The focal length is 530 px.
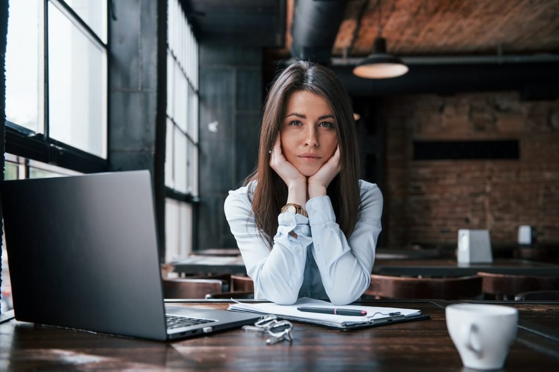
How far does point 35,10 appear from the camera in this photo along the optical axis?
8.16ft

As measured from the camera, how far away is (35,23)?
8.13ft

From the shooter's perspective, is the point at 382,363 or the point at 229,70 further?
the point at 229,70

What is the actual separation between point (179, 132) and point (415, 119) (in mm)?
4682

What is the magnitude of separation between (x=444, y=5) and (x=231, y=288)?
16.1 ft

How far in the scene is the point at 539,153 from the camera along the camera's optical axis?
8.90 m

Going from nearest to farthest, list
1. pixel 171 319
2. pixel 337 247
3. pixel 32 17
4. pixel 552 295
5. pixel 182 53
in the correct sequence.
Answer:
1. pixel 171 319
2. pixel 337 247
3. pixel 552 295
4. pixel 32 17
5. pixel 182 53

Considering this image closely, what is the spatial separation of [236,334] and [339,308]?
271mm

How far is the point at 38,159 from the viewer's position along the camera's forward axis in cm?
240

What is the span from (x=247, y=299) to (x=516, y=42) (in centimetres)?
757

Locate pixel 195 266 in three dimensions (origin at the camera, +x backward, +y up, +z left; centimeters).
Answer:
(-320, -49, 51)

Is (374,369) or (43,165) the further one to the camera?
(43,165)

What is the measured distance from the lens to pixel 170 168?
17.7ft

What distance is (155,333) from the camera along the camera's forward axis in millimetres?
870

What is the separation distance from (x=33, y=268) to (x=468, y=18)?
266 inches

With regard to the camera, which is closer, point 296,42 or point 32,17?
point 32,17

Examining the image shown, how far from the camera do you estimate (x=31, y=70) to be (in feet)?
7.93

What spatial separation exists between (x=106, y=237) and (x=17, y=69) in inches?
68.0

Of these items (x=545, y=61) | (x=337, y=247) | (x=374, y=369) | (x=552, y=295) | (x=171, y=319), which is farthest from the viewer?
(x=545, y=61)

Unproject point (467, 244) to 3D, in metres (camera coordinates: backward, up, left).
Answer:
(-3.28, -0.36, -1.16)

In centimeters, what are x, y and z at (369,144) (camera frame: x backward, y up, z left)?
(-863, 68, -148)

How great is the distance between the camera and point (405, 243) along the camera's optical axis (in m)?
8.94

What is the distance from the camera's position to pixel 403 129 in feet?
29.8
